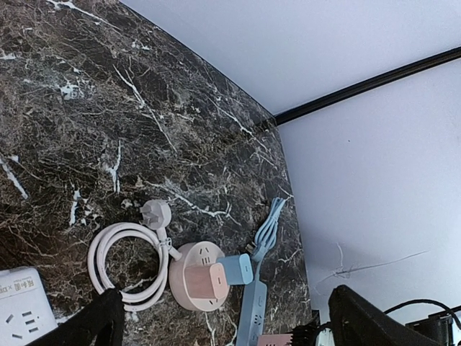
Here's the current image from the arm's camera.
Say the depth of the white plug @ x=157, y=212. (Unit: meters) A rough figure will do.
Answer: 0.28 meters.
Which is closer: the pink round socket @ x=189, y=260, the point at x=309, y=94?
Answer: The pink round socket @ x=189, y=260.
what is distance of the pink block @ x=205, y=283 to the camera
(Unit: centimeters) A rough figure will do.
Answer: 27 centimeters.
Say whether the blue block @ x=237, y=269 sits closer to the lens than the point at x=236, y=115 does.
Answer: Yes.
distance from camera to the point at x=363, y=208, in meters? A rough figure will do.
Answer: 0.72 meters.
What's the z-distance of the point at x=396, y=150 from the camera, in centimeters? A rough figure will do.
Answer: 68 centimeters.
